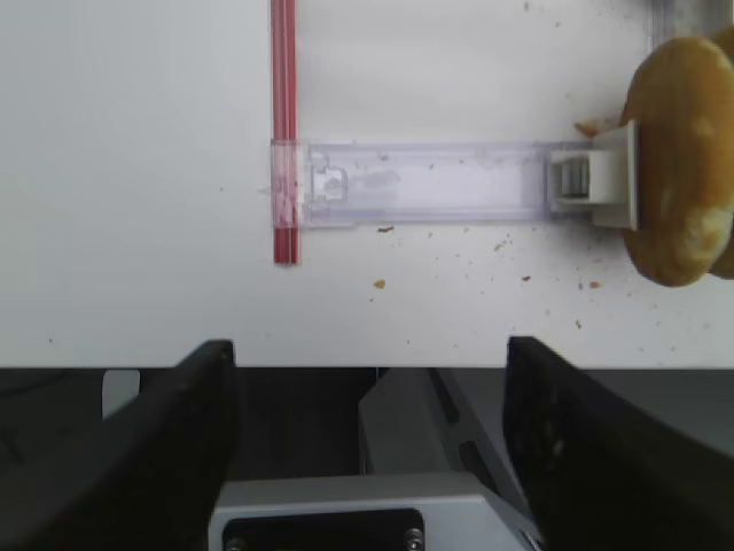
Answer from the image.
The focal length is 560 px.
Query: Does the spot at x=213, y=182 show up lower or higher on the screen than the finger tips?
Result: higher
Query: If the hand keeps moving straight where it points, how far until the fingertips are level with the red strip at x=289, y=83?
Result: 0.154m
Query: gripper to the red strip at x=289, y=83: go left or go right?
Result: left
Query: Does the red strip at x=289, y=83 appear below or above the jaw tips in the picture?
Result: above
